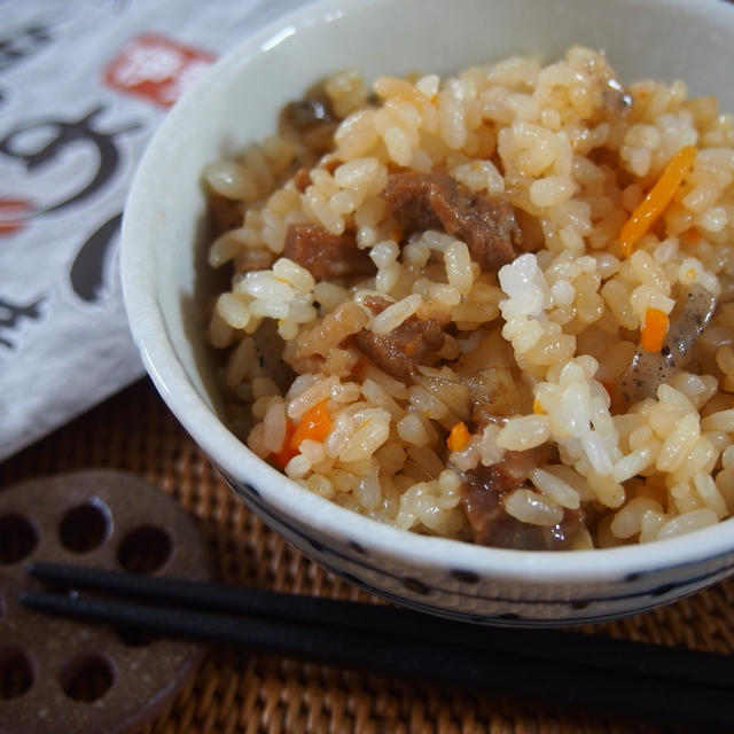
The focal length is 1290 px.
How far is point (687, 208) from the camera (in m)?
0.236
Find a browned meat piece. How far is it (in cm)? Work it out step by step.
Location: (455, 215)
Edge pixels: (388, 181), (517, 244)
Size in the image = √((517 − 388)² + (244 − 181)²) = 144 px
Real size ≈ 2.6 cm
Depth = focal length × real size ÷ size in the image = 1290 × 2.6 ÷ 144 = 23.3 cm
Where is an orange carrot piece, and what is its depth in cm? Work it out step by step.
Location: (656, 198)
Edge pixels: (622, 254), (694, 146)
Size in the image = √((694 − 622)² + (254 − 146)²) = 130 px
Real size ≈ 2.4 cm
Depth = focal length × real size ÷ size in the image = 1290 × 2.4 ÷ 130 = 23.8 cm
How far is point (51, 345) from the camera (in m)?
0.285
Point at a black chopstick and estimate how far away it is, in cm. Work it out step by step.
Location: (407, 626)
Edge pixels: (29, 569), (728, 672)
Size in the image = √((728 − 29)² + (672 − 569)²) = 707 px
Real size ≈ 12.9 cm
Depth = focal length × real size ÷ size in the image = 1290 × 12.9 ÷ 707 = 23.5 cm
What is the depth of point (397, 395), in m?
0.227
